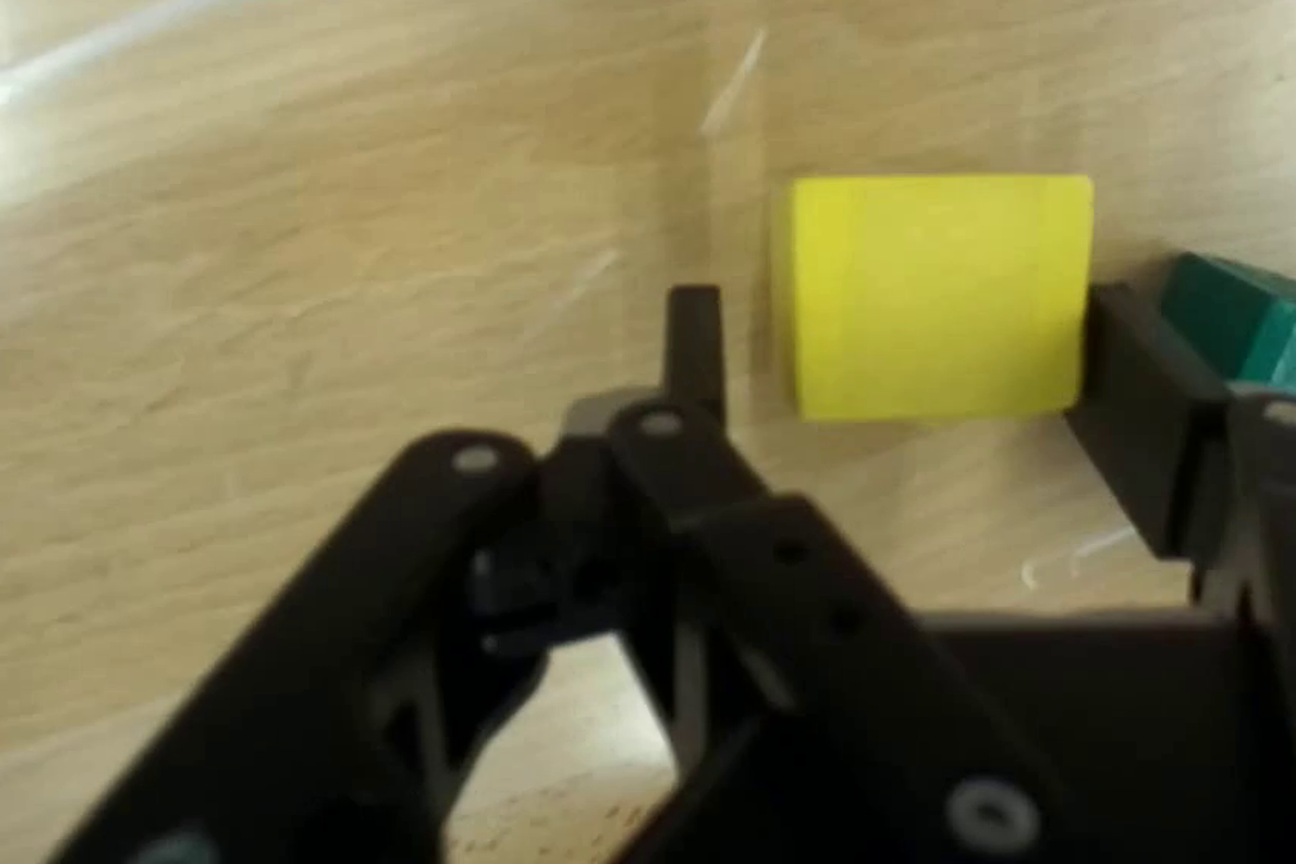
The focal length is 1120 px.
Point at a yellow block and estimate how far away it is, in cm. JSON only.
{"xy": [927, 264], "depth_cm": 14.4}
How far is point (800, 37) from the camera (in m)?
0.168
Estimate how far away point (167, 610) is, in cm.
18.9
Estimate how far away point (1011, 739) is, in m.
0.071
